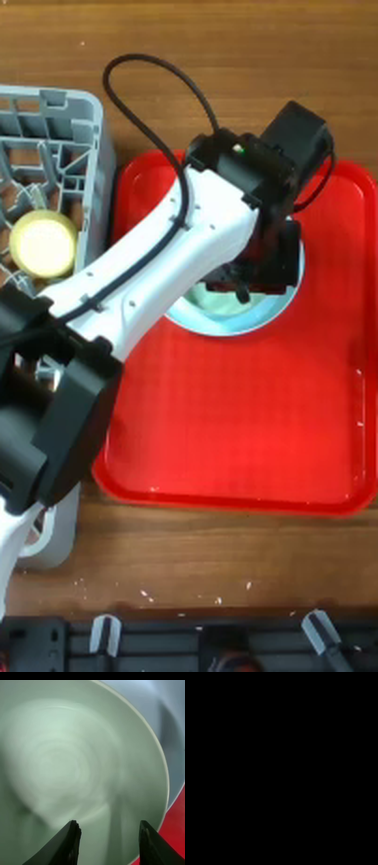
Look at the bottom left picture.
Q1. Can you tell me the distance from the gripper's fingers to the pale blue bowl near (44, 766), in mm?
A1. About 68 millimeters.

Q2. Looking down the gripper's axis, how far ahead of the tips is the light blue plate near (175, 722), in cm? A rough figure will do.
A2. 5 centimeters more.

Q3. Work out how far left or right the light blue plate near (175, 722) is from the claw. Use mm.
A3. It's 45 millimeters to the right.

